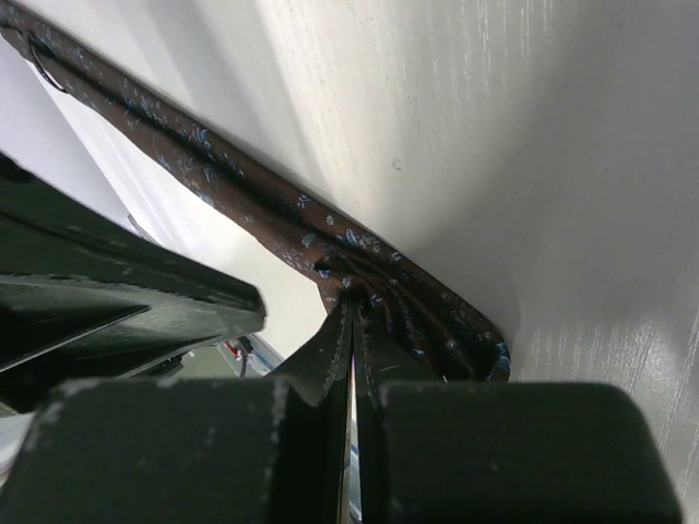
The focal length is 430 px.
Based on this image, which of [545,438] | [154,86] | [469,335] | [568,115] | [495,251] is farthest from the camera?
[154,86]

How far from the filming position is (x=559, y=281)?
0.335ft

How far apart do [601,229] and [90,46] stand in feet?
1.136

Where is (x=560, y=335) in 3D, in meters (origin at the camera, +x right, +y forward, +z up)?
(0.056, 0.113, -0.022)

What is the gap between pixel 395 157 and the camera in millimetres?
121

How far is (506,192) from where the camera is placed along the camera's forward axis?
0.323 feet

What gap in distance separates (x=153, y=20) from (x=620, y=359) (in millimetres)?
222

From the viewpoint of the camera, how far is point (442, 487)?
1.28 inches

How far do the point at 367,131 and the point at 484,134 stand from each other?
4.0 centimetres

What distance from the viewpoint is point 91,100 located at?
1.080 ft

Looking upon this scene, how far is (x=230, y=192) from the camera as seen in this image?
209 mm

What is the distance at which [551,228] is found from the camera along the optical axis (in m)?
0.095

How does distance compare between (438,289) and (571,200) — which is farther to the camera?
(438,289)

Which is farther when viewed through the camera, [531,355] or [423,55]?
[531,355]

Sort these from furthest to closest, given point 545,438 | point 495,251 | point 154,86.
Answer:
point 154,86 > point 495,251 > point 545,438

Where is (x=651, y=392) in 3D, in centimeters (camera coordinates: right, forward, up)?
(7.2, 10.1, -3.4)

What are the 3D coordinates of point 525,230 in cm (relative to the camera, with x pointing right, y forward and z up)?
(4.1, 10.1, 0.5)

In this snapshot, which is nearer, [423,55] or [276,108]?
[423,55]

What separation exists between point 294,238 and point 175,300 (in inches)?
2.31

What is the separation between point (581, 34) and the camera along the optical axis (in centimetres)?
6.9

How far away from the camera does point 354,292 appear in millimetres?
159

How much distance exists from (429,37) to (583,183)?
4.4cm
